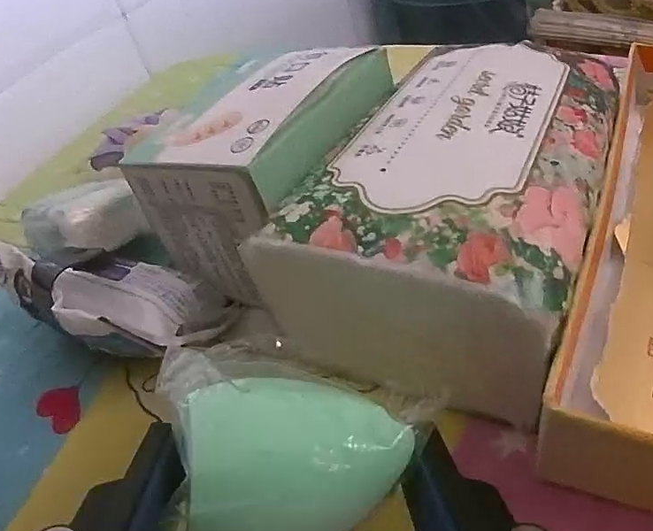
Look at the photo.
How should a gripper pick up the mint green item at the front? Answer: It should close gently around the sides of the item, allowing for the loose wrapping that may slip or crumple.
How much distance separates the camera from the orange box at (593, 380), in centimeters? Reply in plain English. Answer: The orange box at (593, 380) sits about 13.8 centimeters away.
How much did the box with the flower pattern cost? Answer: The photo does not show a price, so its cost cannot be determined.
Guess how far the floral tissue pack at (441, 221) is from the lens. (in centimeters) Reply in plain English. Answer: Roughly 12.6 centimeters from the viewpoint.
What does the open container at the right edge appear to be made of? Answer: Cardboard
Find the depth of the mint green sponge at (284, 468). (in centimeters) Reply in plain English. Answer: Roughly 9.3 centimeters from the viewpoint.
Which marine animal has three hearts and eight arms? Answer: The octopus
